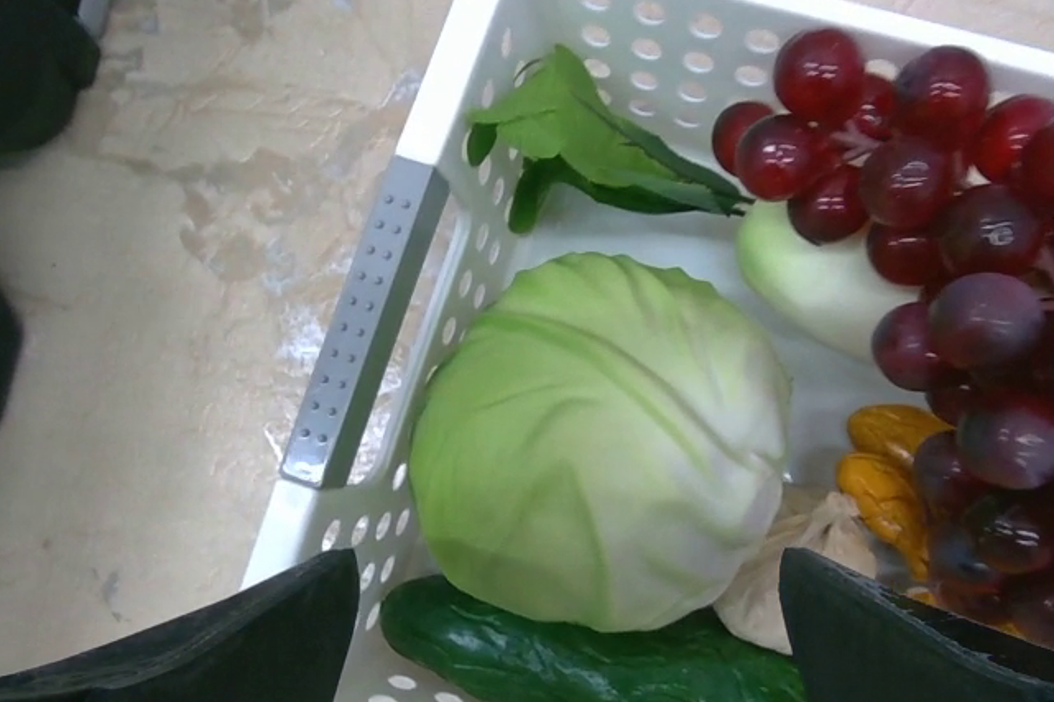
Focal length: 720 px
Quick one: depth of the cabbage? Tell me briefly.
Answer:
Approximately 14.9 cm.
To grasp the cabbage, what opening width is needed? Tell me briefly.
Answer:
Around 8.5 cm across.
